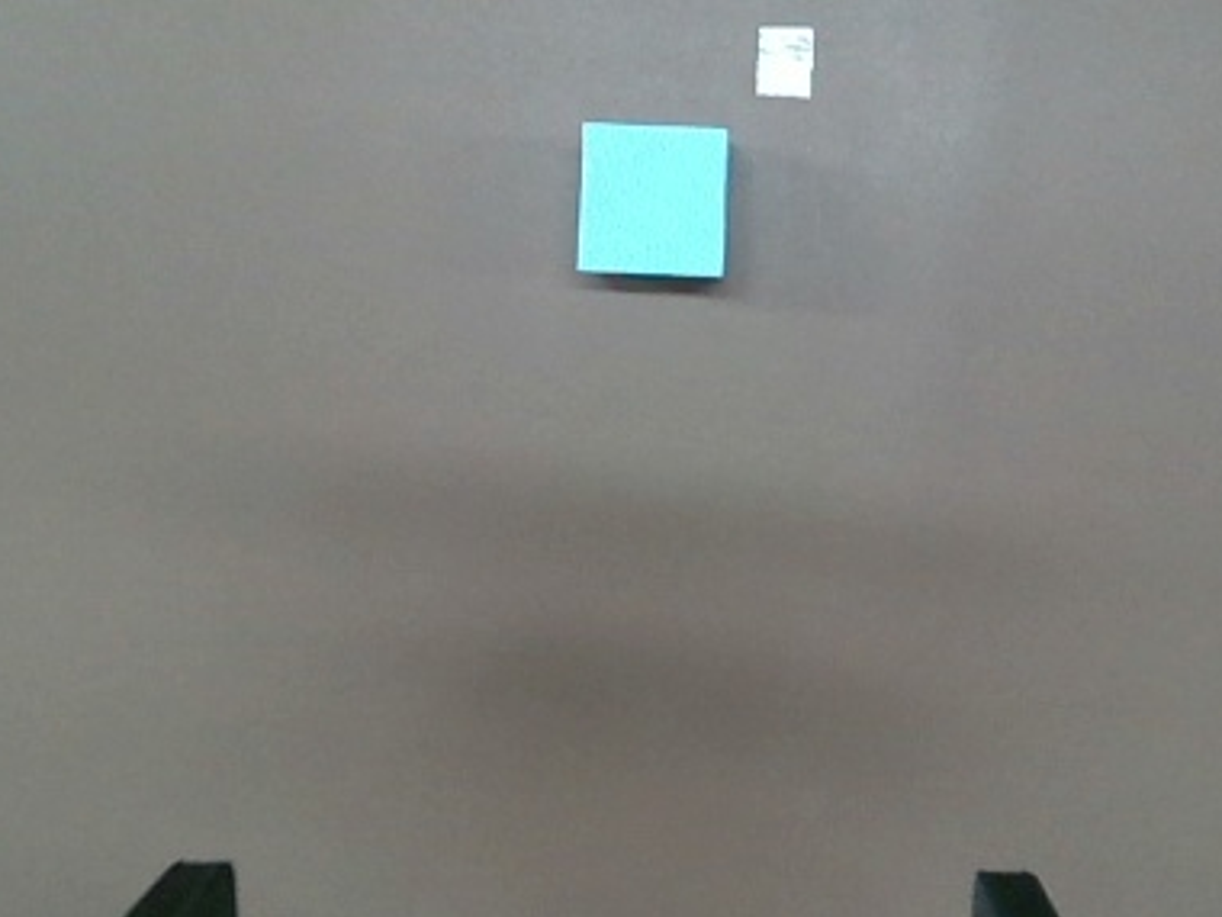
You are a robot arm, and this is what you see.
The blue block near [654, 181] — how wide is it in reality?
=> approximately 6.0 cm
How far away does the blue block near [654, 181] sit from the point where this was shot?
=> approximately 52.7 cm
